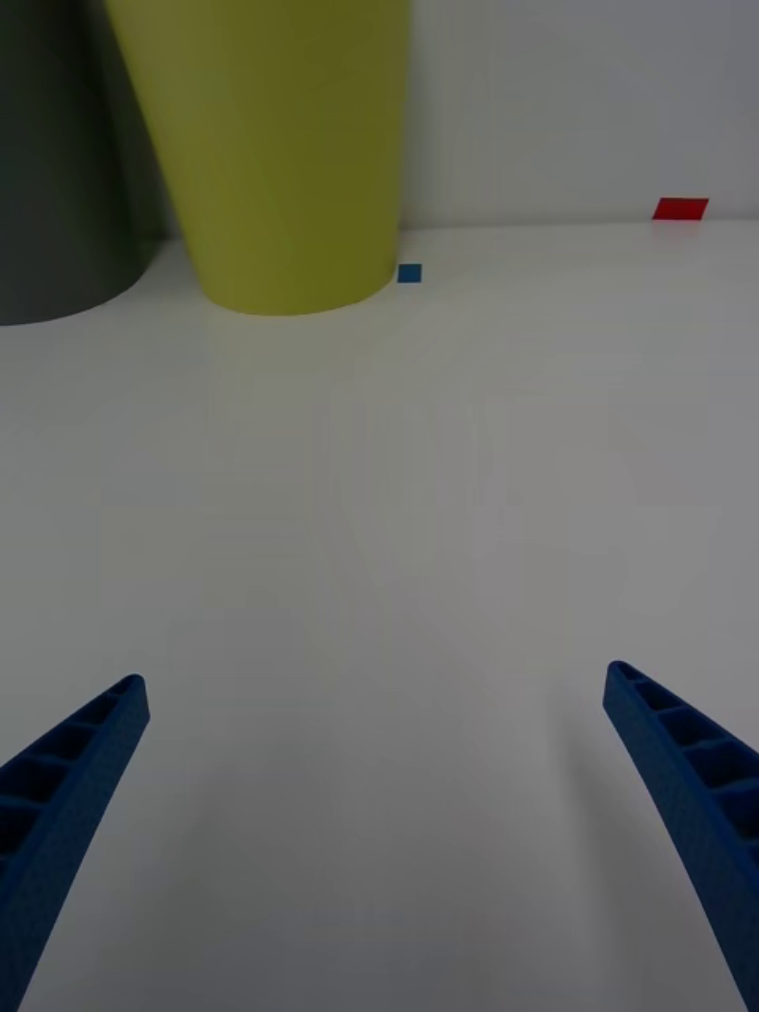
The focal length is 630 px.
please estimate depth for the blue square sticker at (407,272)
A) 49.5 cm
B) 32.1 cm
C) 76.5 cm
A
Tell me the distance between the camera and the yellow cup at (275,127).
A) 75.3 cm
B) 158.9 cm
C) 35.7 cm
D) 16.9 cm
C
